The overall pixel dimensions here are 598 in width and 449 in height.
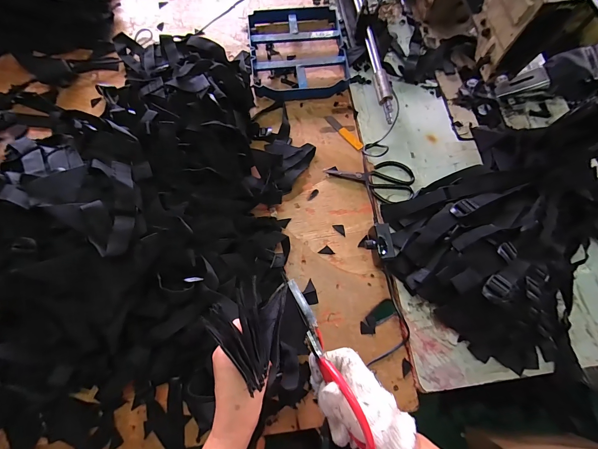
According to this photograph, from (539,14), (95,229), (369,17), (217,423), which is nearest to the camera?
(217,423)

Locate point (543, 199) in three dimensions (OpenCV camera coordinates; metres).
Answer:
(0.410, -0.043, 0.499)

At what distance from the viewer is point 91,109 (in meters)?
0.676

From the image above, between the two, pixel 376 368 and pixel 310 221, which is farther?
pixel 310 221

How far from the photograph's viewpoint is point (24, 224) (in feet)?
1.336

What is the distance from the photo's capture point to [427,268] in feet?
1.696

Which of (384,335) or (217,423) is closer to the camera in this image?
(217,423)

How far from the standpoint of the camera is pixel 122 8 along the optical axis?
769mm

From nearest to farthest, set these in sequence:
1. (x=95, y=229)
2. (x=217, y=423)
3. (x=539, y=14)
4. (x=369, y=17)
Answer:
(x=217, y=423)
(x=95, y=229)
(x=539, y=14)
(x=369, y=17)

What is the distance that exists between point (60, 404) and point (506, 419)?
4.584 ft

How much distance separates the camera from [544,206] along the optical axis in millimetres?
501

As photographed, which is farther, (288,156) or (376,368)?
(288,156)

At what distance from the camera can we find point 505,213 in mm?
496

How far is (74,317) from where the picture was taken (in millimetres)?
440

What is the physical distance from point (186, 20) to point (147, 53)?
0.151 meters

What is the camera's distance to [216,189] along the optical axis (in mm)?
480

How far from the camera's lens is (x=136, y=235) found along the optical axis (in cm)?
44.7

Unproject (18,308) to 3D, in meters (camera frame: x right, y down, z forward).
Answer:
(-0.416, 0.124, 0.444)

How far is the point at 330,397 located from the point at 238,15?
34.29 inches

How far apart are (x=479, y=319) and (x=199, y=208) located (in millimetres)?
491

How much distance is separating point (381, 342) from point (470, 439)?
92.4cm

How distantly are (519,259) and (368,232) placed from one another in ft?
0.798

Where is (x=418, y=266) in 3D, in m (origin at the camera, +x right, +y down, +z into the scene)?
(0.212, 0.074, 0.530)
